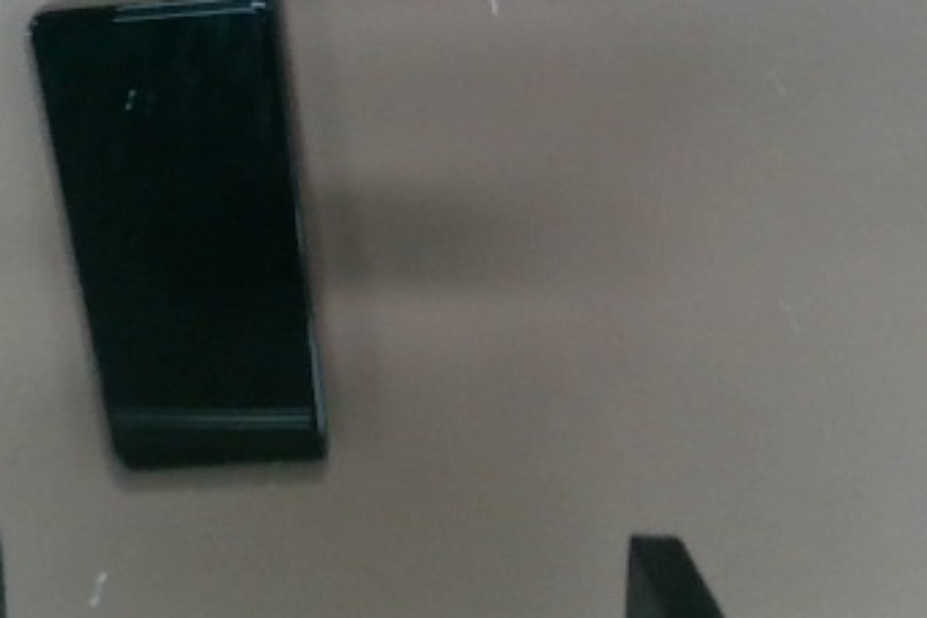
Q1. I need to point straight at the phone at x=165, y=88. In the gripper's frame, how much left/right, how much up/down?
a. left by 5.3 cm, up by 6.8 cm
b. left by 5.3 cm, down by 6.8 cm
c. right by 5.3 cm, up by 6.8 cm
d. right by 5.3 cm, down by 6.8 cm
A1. a

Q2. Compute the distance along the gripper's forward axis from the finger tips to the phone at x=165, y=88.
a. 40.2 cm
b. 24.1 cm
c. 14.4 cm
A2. c

